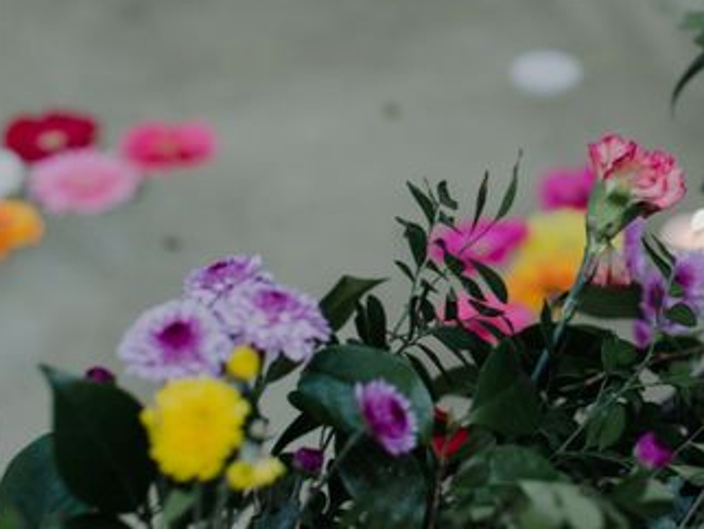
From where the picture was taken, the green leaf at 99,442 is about 110.6 centimetres away.
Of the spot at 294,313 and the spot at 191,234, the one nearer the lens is the spot at 294,313.
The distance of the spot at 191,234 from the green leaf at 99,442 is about 105.8 centimetres.
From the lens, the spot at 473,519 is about 112.0 centimetres away.
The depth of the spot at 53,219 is 215.9 centimetres.
